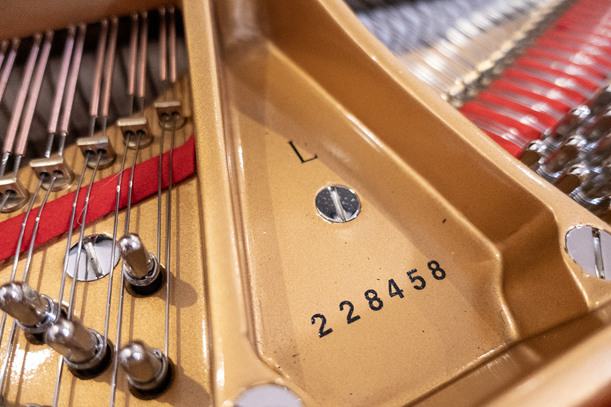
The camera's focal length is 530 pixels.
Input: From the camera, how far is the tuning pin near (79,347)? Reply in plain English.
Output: The depth is 15.3cm.
